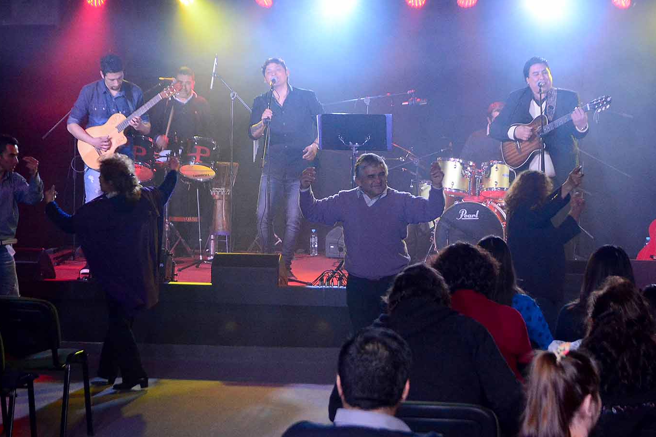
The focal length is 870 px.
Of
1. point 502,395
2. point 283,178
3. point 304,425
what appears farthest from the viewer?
point 283,178

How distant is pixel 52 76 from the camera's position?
10.8 metres

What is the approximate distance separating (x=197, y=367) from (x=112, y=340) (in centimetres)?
102

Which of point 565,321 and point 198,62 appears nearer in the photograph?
point 565,321

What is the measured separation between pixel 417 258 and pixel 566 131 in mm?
2147

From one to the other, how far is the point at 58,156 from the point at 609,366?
8.97 meters

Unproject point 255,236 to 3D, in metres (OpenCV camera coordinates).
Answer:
(-0.90, 0.23, 10.82)

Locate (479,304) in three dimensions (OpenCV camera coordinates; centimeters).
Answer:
(65, 37, 371)

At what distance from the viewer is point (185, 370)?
685 centimetres

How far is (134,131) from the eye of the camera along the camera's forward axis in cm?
952

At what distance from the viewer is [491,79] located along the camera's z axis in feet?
35.8

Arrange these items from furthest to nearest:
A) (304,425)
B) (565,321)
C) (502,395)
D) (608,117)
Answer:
(608,117) > (565,321) > (502,395) > (304,425)

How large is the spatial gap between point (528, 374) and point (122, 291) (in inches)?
160

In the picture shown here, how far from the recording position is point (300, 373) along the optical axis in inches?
267

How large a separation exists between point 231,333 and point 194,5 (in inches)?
196

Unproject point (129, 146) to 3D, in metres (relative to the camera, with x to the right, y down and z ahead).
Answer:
(-2.11, -0.77, 9.29)

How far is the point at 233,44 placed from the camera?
1095 centimetres

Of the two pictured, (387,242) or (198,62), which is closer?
(387,242)

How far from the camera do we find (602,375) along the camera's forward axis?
3094 millimetres

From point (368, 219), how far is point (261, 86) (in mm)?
5770

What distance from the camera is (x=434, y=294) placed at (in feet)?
10.8

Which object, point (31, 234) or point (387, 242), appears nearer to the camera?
point (387, 242)

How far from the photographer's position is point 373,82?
36.4 ft
